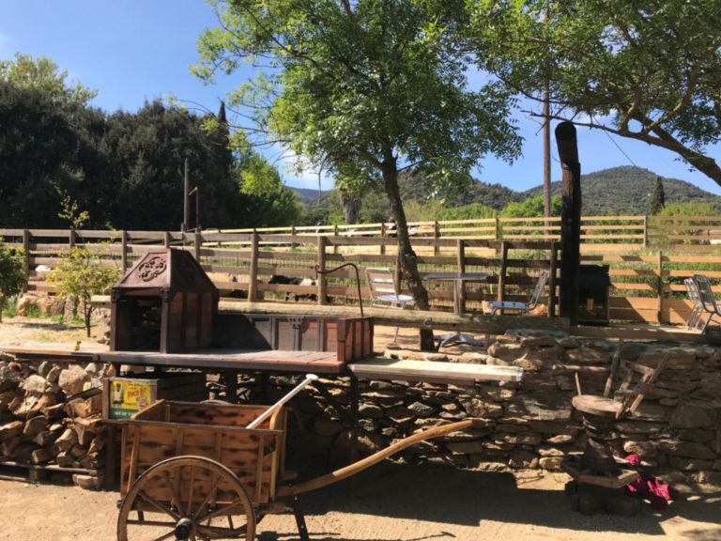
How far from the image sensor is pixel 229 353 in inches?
184

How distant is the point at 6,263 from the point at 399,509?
9.47 m

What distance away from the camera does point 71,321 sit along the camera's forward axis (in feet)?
35.8

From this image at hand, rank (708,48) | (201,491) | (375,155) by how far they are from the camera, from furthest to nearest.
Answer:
(375,155)
(708,48)
(201,491)

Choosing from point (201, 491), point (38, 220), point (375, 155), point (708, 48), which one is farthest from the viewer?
point (38, 220)

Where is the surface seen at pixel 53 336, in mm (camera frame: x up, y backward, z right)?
(-1048, -9250, -4871)

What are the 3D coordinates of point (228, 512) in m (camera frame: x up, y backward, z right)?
(-1.39, -3.36, -0.76)

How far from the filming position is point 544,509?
4.52 metres

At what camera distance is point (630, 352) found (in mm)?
5066

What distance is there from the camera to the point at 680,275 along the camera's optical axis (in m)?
10.6

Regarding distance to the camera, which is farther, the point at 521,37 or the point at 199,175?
the point at 199,175

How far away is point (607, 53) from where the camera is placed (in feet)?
20.6

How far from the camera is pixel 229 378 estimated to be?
498cm

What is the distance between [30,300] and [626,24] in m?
11.8

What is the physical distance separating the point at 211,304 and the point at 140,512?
1968 mm

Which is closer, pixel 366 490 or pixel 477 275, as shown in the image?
pixel 366 490

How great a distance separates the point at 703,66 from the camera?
629 centimetres

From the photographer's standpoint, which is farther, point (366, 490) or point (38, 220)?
point (38, 220)

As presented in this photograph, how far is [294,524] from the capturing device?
444 cm

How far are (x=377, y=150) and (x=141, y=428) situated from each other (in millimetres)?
4584

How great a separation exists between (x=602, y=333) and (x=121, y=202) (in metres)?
24.3

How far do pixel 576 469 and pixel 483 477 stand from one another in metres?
0.99

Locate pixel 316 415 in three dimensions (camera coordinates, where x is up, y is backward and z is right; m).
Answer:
(-1.42, -5.73, -0.43)
